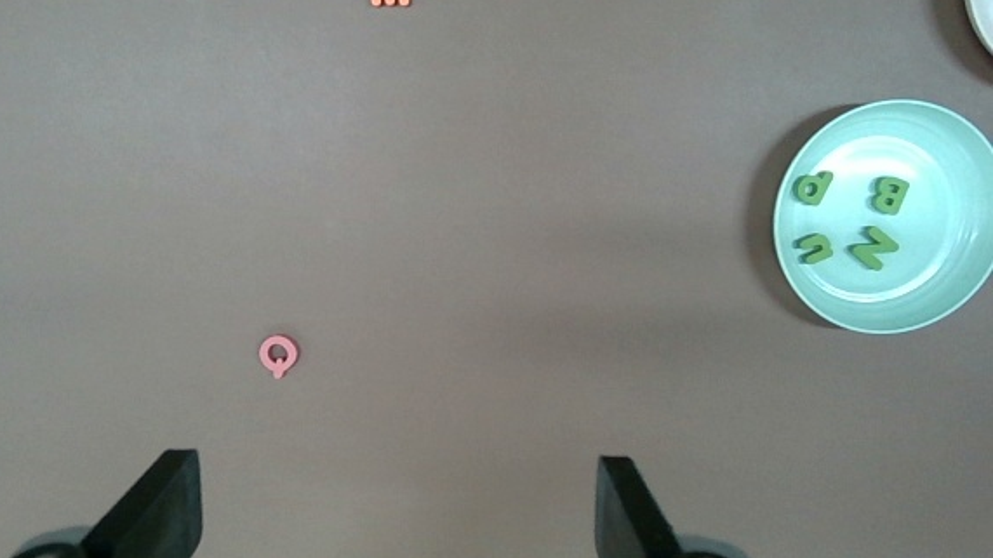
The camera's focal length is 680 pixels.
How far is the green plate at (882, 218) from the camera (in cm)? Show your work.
Actual size ≈ 19.8 cm
Opposite edges: (883, 101), (883, 332)
Size in the image = 332 − 101 = 231 px
Distance = focal length × actual size / size in the image = 680 × 19.8 / 231 = 58.3 cm
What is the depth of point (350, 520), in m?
0.625
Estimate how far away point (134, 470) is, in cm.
62.0
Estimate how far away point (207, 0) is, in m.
0.568
